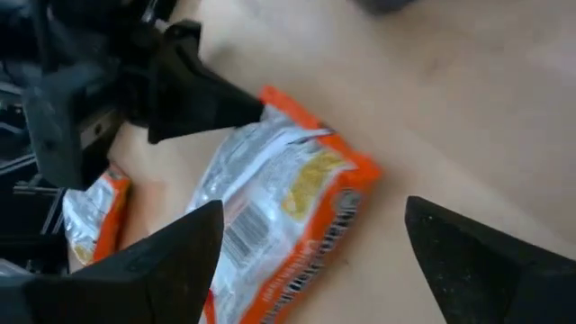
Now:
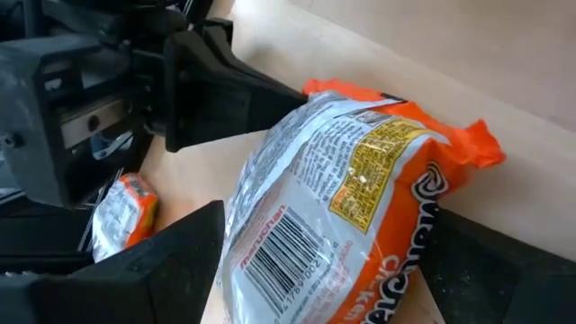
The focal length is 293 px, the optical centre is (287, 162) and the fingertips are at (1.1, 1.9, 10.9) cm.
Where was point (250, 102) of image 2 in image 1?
[217, 108]
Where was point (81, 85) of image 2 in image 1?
[85, 97]
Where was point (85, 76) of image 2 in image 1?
[88, 89]
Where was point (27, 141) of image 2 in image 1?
[55, 148]
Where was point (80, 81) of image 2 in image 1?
[85, 95]
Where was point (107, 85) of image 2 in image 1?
[102, 93]
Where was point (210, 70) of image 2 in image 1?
[184, 82]
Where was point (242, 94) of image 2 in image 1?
[210, 98]
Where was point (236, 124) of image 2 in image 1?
[206, 120]
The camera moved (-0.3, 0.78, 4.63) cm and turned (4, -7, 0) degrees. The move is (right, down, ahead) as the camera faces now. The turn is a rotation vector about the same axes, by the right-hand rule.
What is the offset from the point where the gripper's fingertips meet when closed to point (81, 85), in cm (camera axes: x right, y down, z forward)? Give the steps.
In image 1: (85, 97)
Lens distortion: small
With the camera's turn undone = (85, 97) rotated by (-4, 7, 0) degrees = (136, 122)
Parallax in x = 136 - 81 = 55 px
Pixels from centre = 136 - 287 = -151 px
Depth = (focal length * move right - pixels from centre * move ahead) / parallax = (293 * (-0.3) - (-151) * 4.63) / 55 = (-87.9 - (-699.13)) / 55 = 611.23 / 55 = 11.1 cm
Right of the camera = (x - centre x) * depth / focal length = (81 - 287) * 11.1 / 293 = -7.8 cm
Down from the camera = (y - centre y) * depth / focal length = (85 - 162) * 11.1 / 293 = -2.9 cm
Offset = (right, down, depth) - fingertips = (-7.8, -2.9, 11.1) - (1.1, 1.9, 10.9) = (-8.9, -4.8, 0.2) cm
Is that point where the fingertips would close? no
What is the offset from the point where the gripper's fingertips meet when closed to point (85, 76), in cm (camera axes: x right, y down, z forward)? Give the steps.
In image 1: (88, 89)
Lens distortion: small
With the camera's turn undone = (88, 89) rotated by (-4, 7, 0) degrees = (139, 115)
Parallax in x = 139 - 85 = 54 px
Pixels from centre = 139 - 287 = -148 px
Depth = (focal length * move right - pixels from centre * move ahead) / parallax = (293 * (-0.3) - (-148) * 4.63) / 54 = (-87.9 - (-685.24)) / 54 = 597.34 / 54 = 11.1 cm
Right of the camera ≈ -7.8 cm
Down from the camera ≈ -3.3 cm
Offset = (right, down, depth) - fingertips = (-7.8, -3.3, 11.1) - (1.1, 1.9, 10.9) = (-8.9, -5.2, 0.2) cm
Is that point where the fingertips would close? no
